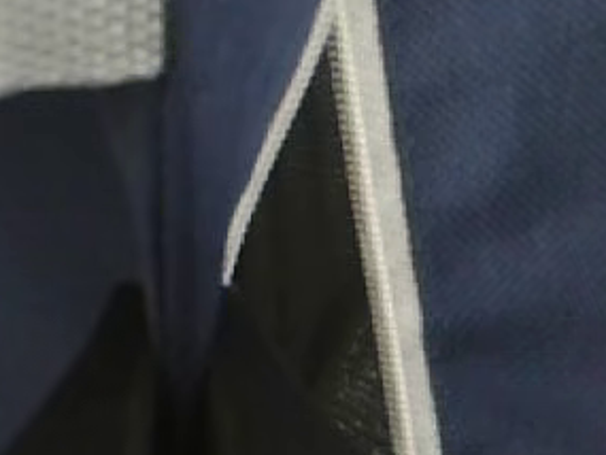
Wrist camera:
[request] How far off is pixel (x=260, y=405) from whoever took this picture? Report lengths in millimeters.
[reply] roughly 92 mm
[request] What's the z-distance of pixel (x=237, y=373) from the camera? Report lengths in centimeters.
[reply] roughly 9.8 cm
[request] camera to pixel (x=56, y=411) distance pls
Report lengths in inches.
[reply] roughly 3.5 in
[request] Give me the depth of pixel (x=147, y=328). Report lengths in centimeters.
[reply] roughly 10.5 cm
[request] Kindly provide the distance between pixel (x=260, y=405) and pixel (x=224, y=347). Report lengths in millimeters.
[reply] roughly 11 mm
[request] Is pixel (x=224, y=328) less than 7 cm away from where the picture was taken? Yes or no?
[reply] no
